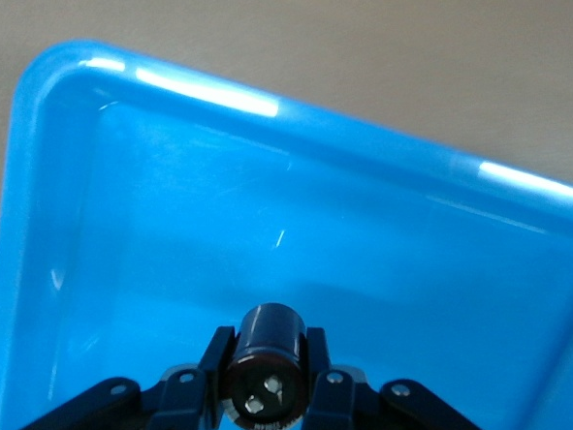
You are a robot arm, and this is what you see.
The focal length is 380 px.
### Is the spot at pixel (61, 343) at less than 54 centimetres from the camera? Write 1 for yes and 0 for no.
1

### How far is the spot at pixel (71, 26) from the spot at pixel (510, 300) in cm? A rough figure will do. Digits only.
27

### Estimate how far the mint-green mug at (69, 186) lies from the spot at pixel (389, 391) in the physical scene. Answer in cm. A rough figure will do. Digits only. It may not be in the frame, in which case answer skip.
skip

### From the camera, how far is the capacitor in cm? A rough figure will do. Digits only. It may not be in the frame, in which case answer skip.
13

